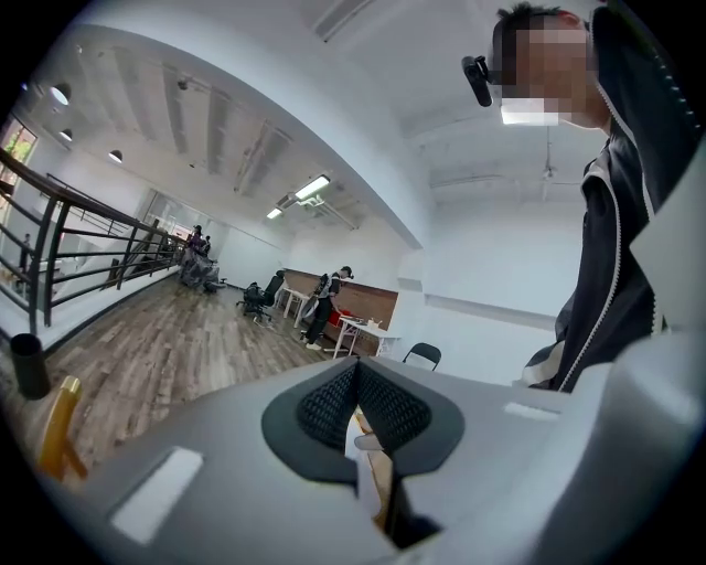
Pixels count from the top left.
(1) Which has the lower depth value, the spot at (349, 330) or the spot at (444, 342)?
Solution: the spot at (444, 342)
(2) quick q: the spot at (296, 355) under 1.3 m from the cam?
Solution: no
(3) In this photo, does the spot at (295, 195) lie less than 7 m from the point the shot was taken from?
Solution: yes
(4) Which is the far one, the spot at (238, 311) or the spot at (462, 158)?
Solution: the spot at (238, 311)
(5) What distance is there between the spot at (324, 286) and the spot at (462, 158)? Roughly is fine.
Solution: 2.9 m
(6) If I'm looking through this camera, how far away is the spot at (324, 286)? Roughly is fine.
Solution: 2.7 m
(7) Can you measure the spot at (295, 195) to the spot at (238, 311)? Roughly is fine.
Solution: 2.8 m
